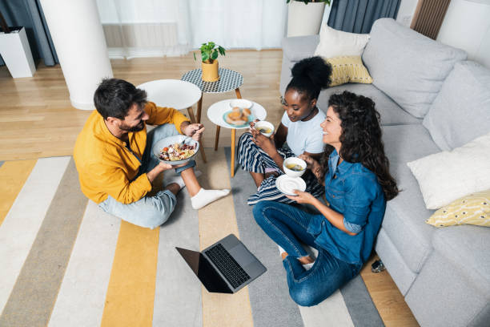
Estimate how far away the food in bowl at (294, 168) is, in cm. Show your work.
Opposite edges: (285, 166), (303, 168)
Actual span ≈ 8.9 cm
Apparent span = √((303 − 285)² + (168 − 166)²) = 18 px
Focal length ≈ 300 px
Distance = focal length × actual span / apparent span = 300 × 8.9 / 18 = 148.3 cm
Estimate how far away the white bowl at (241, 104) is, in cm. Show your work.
Opposite edges: (229, 103), (252, 103)
Actual span ≈ 15.8 cm
Apparent span = 252 − 229 = 23 px
Distance = focal length × actual span / apparent span = 300 × 15.8 / 23 = 206.1 cm
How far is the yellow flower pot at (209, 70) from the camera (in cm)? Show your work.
Opposite edges: (213, 60), (213, 82)
Actual span ≈ 16.6 cm
Apparent span = 82 − 60 = 22 px
Distance = focal length × actual span / apparent span = 300 × 16.6 / 22 = 226.4 cm
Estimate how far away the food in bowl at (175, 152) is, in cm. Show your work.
Opposite edges: (158, 155), (195, 150)
Actual span ≈ 21.8 cm
Apparent span = √((195 − 158)² + (155 − 150)²) = 37 px
Distance = focal length × actual span / apparent span = 300 × 21.8 / 37 = 176.8 cm
